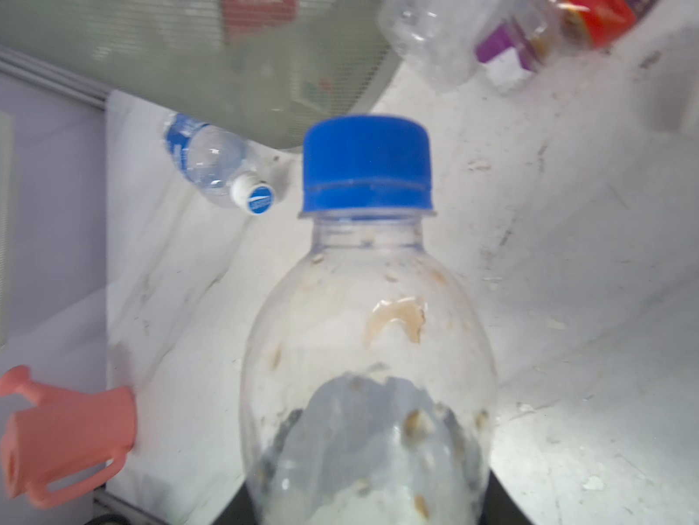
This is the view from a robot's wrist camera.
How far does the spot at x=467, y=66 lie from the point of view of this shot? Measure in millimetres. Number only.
172
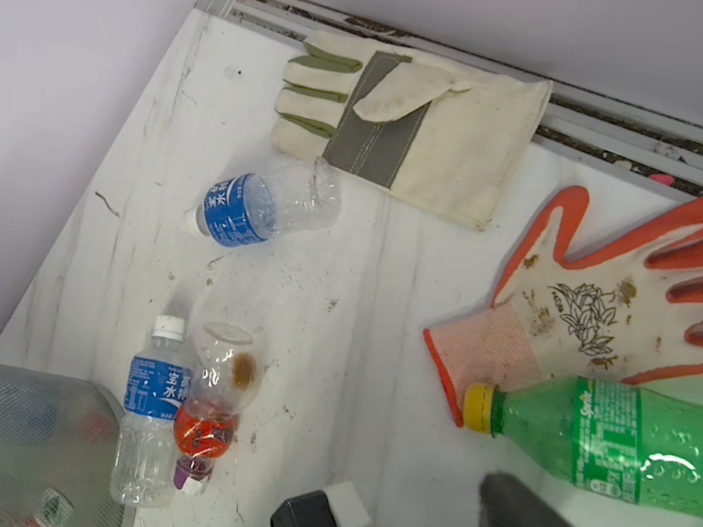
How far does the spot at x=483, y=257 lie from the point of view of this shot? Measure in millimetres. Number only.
442
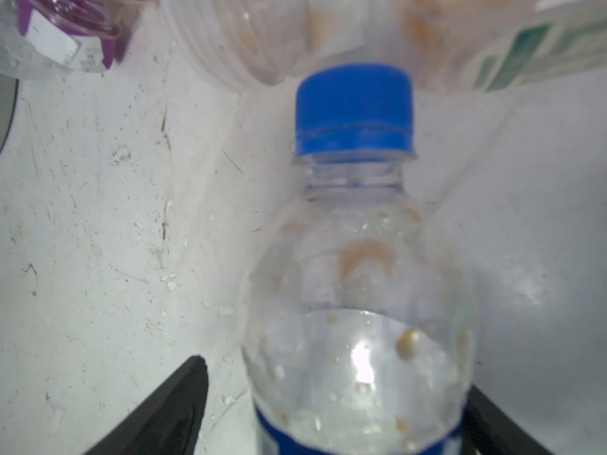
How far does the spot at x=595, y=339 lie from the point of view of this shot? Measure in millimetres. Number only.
77
